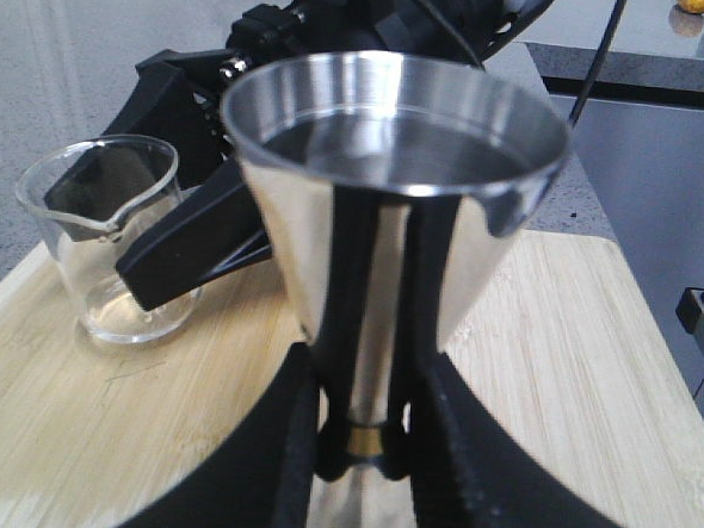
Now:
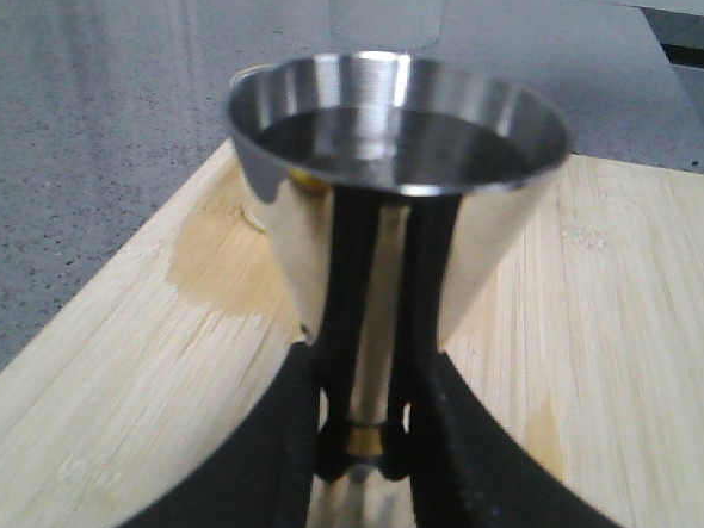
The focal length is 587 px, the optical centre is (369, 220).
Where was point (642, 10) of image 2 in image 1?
[527, 45]
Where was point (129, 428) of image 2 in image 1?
out of view
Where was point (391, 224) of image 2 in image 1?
moved
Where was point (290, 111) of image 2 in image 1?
moved
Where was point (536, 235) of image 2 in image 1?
hidden
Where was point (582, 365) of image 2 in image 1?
hidden
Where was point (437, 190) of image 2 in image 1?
moved
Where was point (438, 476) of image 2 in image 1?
on the gripper
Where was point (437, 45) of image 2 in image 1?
hidden
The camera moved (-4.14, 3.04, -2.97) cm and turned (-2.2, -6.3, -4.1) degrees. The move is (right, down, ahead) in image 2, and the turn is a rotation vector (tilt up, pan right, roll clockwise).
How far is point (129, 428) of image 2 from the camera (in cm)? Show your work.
Same point in image 1: out of view, so can't triangulate
Depth by eye ≈ 17.5 cm
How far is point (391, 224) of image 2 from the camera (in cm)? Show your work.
Same point in image 1: it moved, so can't triangulate
Depth by eye ≈ 6.4 cm
